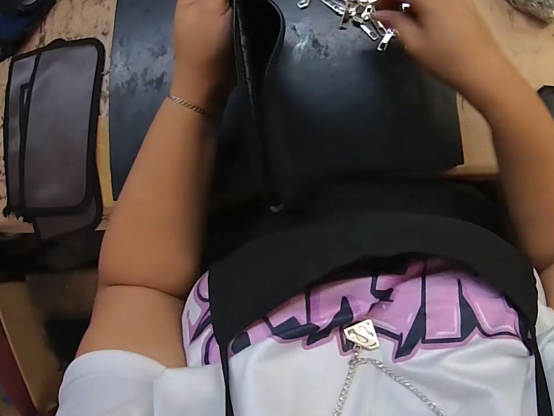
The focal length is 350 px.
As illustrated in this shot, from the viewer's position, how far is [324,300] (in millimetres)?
209

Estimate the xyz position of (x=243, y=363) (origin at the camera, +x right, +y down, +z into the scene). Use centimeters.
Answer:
(-2.3, 9.0, 19.2)

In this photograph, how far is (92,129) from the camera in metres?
0.408

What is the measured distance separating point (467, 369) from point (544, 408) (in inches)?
2.16

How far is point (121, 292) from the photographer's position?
0.946 ft

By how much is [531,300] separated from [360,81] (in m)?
0.274

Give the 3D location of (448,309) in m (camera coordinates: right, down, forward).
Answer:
(0.100, 0.062, 0.187)

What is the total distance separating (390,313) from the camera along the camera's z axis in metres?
0.205

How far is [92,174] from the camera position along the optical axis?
0.413 m

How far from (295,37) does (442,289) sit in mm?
301

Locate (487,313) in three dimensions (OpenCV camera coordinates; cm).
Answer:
(12.5, 6.6, 18.0)

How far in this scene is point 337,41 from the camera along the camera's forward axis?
350 millimetres

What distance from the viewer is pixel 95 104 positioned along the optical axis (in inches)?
16.06

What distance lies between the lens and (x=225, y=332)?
219mm

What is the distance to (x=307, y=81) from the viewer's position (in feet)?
1.178
